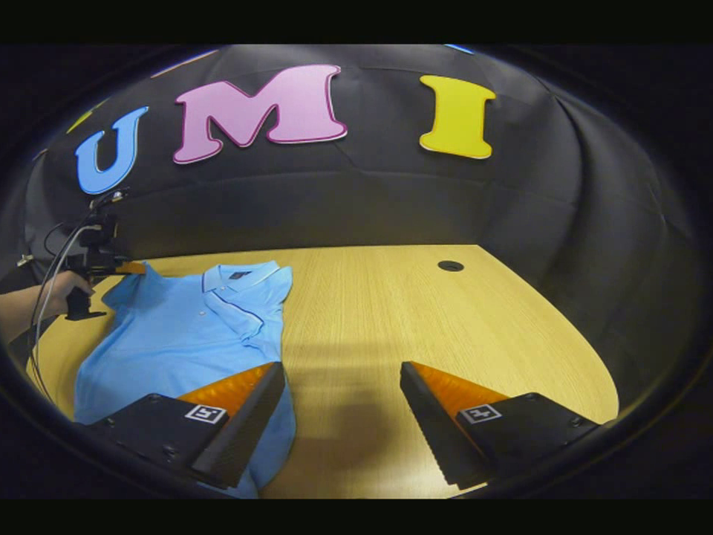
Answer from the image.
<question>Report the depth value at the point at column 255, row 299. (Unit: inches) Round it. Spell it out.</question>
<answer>thirteen inches</answer>
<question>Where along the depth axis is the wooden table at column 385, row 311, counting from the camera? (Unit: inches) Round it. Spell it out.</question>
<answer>thirteen inches</answer>
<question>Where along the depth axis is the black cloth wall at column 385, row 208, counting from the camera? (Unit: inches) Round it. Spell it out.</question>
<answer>twenty-one inches</answer>
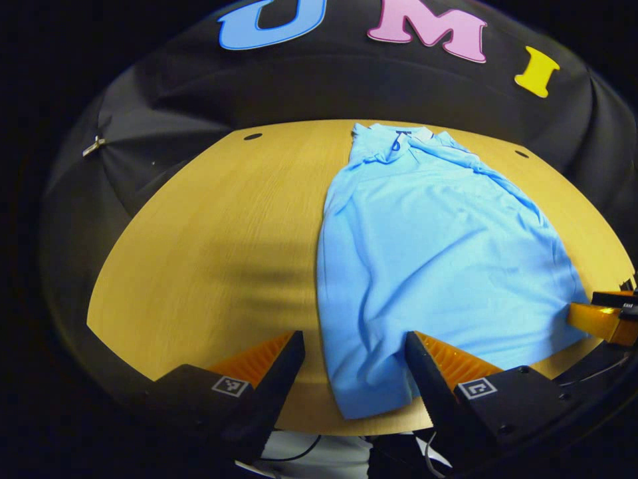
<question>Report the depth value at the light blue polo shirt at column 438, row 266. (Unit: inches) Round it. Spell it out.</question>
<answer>seven inches</answer>
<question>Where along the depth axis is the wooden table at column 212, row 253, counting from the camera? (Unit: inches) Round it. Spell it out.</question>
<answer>eight inches</answer>
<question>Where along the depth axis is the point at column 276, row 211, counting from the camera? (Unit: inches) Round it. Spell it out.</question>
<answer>ten inches</answer>
